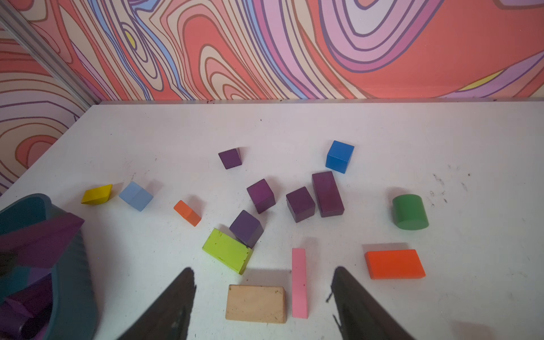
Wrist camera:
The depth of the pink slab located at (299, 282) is 202 mm.
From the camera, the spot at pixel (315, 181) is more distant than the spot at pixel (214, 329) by 64 mm.
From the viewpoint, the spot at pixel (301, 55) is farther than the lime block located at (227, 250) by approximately 126 mm.
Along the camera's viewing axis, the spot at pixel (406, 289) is 205 mm out.
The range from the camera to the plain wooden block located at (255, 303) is 197 mm.
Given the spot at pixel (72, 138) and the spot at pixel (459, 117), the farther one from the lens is the spot at pixel (72, 138).
